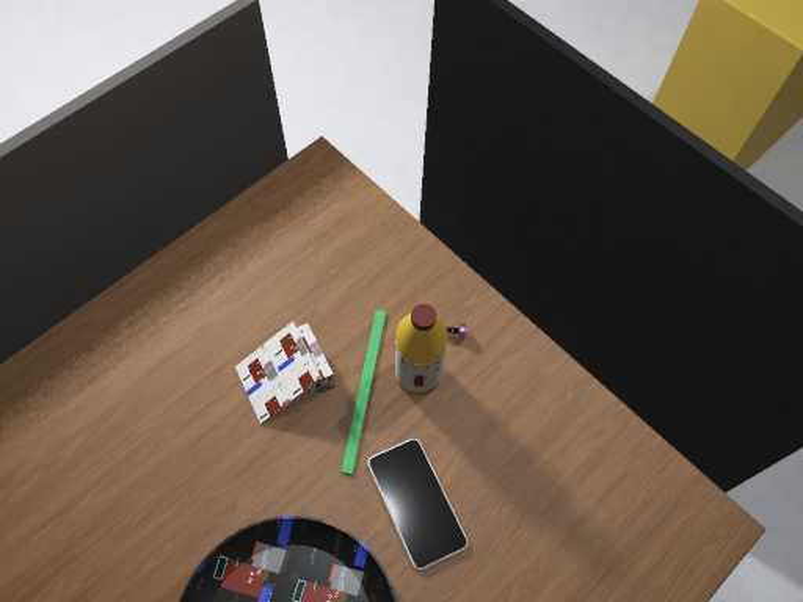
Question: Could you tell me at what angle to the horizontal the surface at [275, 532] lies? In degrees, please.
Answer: 32°

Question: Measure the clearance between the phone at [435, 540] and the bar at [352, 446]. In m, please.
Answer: 0.02 m

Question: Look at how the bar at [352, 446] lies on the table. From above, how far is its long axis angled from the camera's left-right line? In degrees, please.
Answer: 80°

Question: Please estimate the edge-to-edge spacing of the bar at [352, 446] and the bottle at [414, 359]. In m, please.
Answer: 0.03 m

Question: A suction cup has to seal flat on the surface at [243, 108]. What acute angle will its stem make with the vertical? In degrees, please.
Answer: 90°

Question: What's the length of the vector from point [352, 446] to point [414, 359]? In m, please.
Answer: 0.16 m

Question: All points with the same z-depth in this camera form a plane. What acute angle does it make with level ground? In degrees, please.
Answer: 27°

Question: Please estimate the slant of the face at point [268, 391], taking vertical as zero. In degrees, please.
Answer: 58°

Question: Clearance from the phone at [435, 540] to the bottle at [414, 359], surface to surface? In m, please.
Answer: 0.06 m

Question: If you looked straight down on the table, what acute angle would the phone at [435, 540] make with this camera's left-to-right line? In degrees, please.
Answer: 65°

